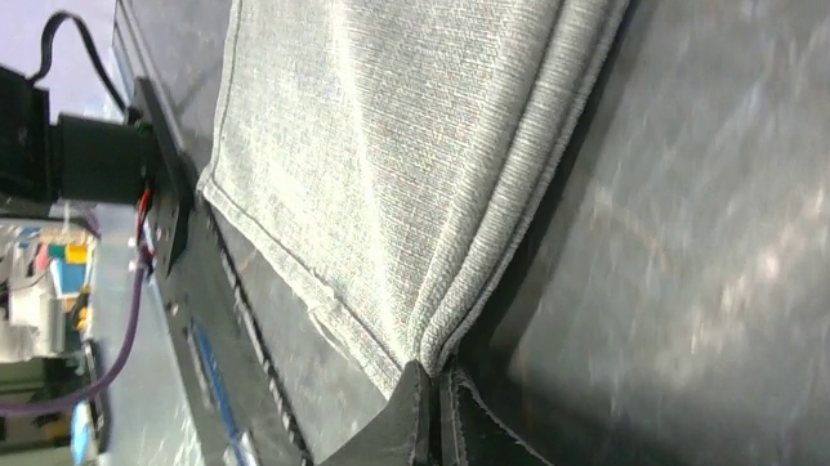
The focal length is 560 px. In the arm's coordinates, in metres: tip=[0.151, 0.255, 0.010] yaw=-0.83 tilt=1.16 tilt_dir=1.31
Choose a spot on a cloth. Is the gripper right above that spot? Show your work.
Cloth: at (400, 107)
Where the gripper would land: (458, 370)
Error right in the picture ~ -0.018 m
Error up in the picture ~ 0.076 m
Picture right, in the arm's axes = (cos(yaw), sin(yaw)) = (cos(-0.83), sin(-0.83)) = (0.675, -0.738)
Picture up, in the arm's axes = (-sin(yaw), cos(yaw)) = (0.738, 0.675)
Move = error right * picture right + error up * picture up = -0.018 * (0.675, -0.738) + 0.076 * (0.738, 0.675) = (0.044, 0.065) m
Goal = tip + move = (0.151, 0.255) + (0.044, 0.065) = (0.195, 0.320) m
Length of the move = sqrt(0.044**2 + 0.065**2) = 0.078 m
Lined up (within 0.02 m)? 0.078 >= 0.02, so no
